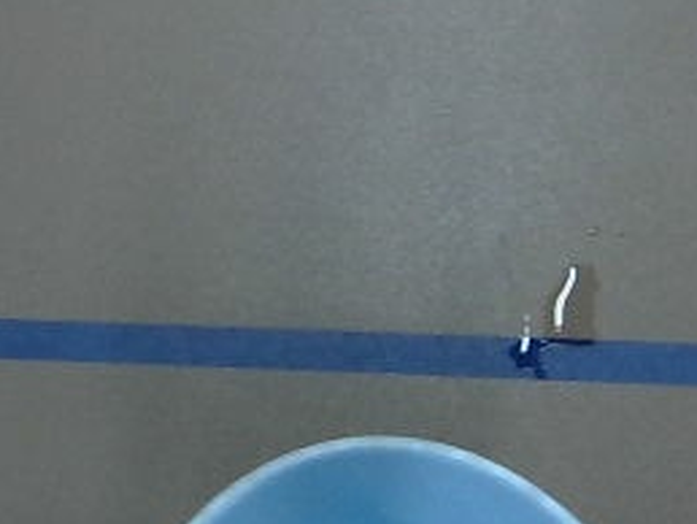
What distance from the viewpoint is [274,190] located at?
310 mm

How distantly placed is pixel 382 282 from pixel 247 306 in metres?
0.032

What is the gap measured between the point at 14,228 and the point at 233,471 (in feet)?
0.275

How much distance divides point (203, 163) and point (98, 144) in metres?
0.028

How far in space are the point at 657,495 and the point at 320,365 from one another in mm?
77

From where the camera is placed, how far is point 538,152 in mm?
313

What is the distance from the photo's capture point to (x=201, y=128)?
0.318 metres

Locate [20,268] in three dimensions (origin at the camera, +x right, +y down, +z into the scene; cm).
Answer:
(-8.0, 0.2, 30.0)

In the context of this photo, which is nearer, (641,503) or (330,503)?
(330,503)

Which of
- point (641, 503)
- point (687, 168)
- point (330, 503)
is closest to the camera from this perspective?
point (330, 503)

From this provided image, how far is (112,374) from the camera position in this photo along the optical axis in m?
0.287

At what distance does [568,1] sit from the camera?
336mm

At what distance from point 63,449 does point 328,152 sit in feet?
0.318

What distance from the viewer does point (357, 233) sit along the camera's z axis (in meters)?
0.304

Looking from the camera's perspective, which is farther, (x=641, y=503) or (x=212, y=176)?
(x=212, y=176)

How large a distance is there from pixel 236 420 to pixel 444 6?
0.128 metres

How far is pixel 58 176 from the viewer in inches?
12.28

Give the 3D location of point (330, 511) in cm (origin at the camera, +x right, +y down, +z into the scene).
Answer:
(-0.3, 3.5, 17.8)

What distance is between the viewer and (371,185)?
310 millimetres

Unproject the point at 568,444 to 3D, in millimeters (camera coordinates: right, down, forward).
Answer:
(47, 39, 279)

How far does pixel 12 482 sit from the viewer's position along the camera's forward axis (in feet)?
0.905

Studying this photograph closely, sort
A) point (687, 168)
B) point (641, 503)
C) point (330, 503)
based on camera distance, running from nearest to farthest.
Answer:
1. point (330, 503)
2. point (641, 503)
3. point (687, 168)
